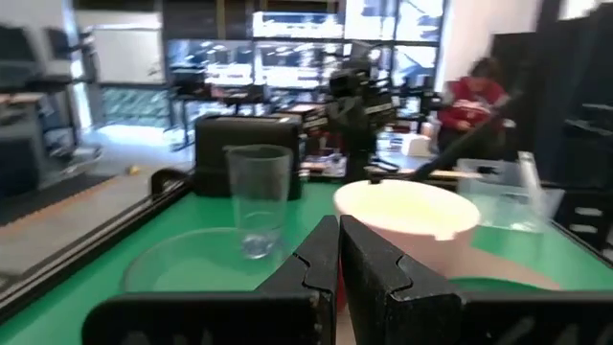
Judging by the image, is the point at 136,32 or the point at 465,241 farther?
the point at 136,32

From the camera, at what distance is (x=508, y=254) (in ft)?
1.555

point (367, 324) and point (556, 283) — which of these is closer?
point (367, 324)

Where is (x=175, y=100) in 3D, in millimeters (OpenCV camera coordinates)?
(-1914, -1078, 4418)

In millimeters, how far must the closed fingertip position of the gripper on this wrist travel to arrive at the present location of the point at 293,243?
389

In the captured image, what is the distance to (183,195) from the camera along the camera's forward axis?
2.153ft

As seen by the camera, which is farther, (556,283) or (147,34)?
(147,34)

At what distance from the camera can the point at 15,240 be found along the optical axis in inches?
79.96

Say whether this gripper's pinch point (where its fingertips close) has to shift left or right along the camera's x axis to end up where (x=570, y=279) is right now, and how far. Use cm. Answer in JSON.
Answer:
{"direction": "right", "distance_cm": 34.4}

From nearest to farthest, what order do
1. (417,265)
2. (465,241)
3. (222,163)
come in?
(417,265) < (465,241) < (222,163)

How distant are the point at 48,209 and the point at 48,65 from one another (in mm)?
2021

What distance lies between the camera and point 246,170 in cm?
39.8

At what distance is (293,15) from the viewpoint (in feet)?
13.295

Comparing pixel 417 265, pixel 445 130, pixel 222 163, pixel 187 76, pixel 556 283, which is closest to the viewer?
pixel 417 265

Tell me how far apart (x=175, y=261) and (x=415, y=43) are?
423.5cm

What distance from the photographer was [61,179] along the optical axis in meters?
3.152

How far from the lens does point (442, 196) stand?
0.457 meters

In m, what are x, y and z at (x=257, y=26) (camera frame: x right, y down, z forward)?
(-0.701, -1.993, 4.127)

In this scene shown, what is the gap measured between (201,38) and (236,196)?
4461 millimetres

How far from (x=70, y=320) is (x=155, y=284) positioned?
0.285 ft

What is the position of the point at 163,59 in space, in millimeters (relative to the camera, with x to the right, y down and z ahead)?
(-2046, -1617, 4308)

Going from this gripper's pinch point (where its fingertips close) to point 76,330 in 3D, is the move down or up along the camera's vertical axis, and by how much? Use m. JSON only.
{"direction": "down", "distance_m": 0.137}

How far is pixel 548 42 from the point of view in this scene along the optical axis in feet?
2.127

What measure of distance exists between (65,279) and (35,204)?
294.4 centimetres

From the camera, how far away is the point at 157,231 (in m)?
0.508

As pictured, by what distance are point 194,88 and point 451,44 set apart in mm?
3475

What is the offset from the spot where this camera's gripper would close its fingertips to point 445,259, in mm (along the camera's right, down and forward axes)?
(145, 76, 243)
